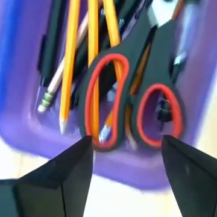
1. If the end effector should aim straight at the scissors at [135, 103], what in-plane move is needed?
0.2 in right, 0.6 in up
2. what depth is the scissors at [135, 103] at
Approximately 5.1 in
